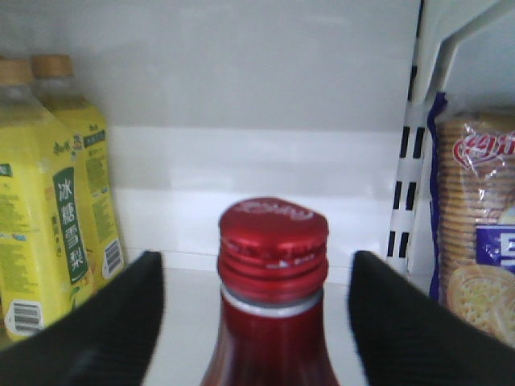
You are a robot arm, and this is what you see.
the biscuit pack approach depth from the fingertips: 12.8 cm.
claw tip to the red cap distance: 3.9 cm.
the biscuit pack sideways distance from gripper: Right 14.6 cm.
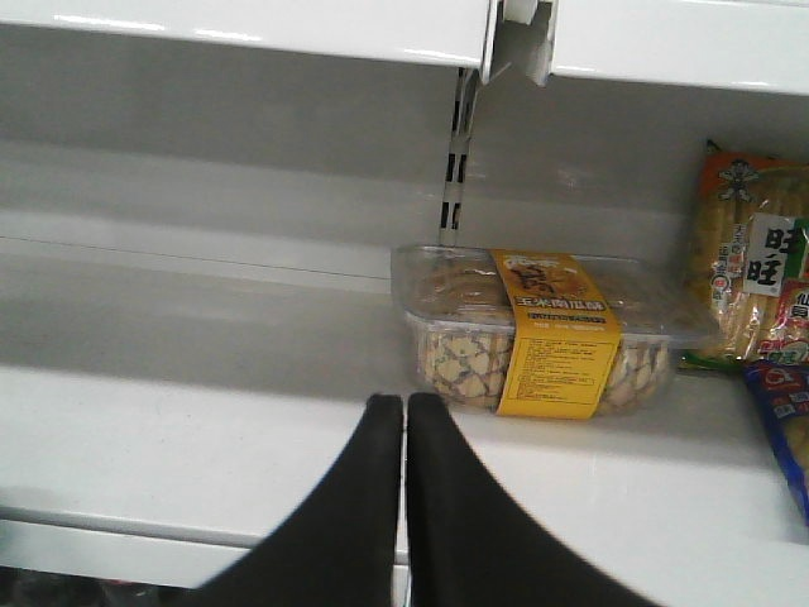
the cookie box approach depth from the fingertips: 29.1 cm.
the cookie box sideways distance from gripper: Right 10.1 cm.
